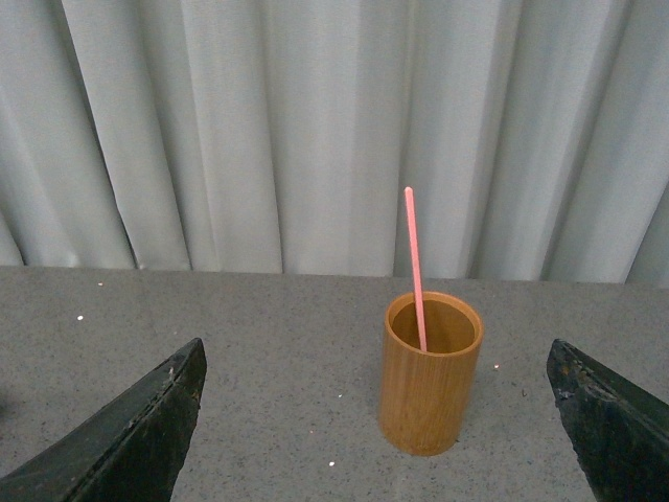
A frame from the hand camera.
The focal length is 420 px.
Depth estimate for the salmon-pink chopstick at (408, 190), please. I need it in cm. About 36.7 cm.
Tell me whether the salmon-pink chopstick at (408, 190) sits left of the fingers. (yes/no) no
